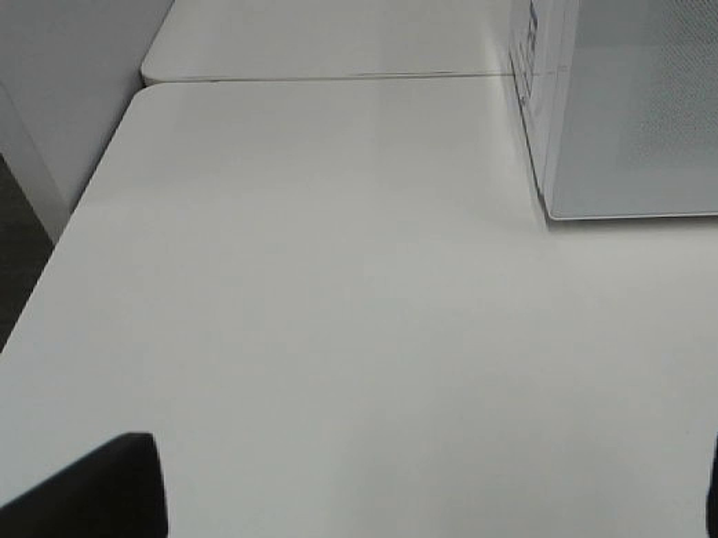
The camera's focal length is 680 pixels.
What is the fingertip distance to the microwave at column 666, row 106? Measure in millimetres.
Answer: 381
